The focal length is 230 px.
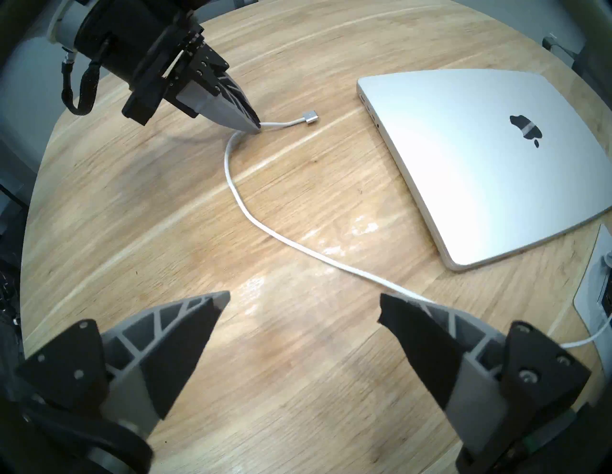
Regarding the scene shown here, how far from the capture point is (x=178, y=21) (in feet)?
0.420

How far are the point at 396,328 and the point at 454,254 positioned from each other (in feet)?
0.274

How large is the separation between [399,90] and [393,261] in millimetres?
184

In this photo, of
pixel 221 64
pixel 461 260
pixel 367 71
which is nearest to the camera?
pixel 461 260

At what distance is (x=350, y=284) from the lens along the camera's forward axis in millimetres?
163

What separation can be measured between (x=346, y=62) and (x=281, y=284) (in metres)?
0.299

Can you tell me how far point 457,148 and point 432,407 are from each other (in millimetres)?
199

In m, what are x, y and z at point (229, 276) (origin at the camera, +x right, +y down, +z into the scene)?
(-0.055, 0.034, 0.175)

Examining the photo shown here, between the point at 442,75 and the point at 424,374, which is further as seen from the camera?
the point at 442,75

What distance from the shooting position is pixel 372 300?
15.6 cm

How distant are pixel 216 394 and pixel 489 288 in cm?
20.3

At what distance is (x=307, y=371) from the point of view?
0.142 m

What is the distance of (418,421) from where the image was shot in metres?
0.121

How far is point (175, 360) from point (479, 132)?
275 mm

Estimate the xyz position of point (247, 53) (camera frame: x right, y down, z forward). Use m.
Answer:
(-0.086, -0.281, 0.332)

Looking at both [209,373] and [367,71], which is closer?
[209,373]

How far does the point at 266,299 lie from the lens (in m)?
0.164

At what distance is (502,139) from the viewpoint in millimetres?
185

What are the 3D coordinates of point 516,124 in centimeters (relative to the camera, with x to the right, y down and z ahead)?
(21.6, -10.9, 19.2)

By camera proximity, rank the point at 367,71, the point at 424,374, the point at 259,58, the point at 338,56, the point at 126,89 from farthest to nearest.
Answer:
1. the point at 126,89
2. the point at 259,58
3. the point at 338,56
4. the point at 367,71
5. the point at 424,374

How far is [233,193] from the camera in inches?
8.19

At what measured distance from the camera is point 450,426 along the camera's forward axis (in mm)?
115

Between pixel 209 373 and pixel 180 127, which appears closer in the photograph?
pixel 209 373
